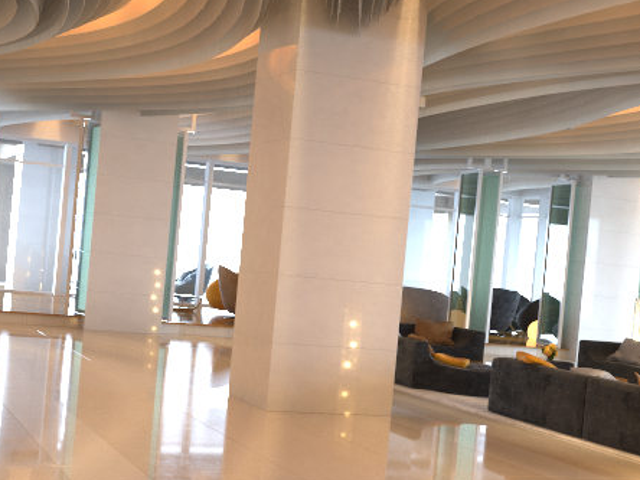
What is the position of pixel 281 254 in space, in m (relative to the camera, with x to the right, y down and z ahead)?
(-0.35, 0.13, 11.70)

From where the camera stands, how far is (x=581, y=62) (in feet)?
41.2

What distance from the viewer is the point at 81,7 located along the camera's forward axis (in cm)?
1254

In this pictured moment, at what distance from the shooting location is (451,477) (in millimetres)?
8677

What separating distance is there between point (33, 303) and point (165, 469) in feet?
52.9

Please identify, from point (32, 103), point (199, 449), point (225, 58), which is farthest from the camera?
point (32, 103)

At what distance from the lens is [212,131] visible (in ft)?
80.0

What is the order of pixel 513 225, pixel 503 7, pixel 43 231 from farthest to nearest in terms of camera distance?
pixel 513 225 → pixel 43 231 → pixel 503 7

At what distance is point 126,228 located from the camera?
20.9 m

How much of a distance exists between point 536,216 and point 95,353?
16861mm

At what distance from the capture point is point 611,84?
43.5ft

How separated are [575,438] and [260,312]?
3.16 meters

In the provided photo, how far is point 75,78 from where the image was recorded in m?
17.1

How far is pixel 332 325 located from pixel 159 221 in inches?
380

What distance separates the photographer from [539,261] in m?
30.5

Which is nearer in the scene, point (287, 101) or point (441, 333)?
point (287, 101)

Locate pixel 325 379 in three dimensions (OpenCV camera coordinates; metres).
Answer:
(0.05, 1.30, 11.86)

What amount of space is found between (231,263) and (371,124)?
58.3ft

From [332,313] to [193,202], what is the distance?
1760 centimetres

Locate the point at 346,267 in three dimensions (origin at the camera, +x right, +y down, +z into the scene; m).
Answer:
(0.25, 0.26, 11.92)

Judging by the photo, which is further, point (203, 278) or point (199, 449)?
point (203, 278)

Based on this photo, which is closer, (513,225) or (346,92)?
(346,92)

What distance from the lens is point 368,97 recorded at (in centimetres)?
1197
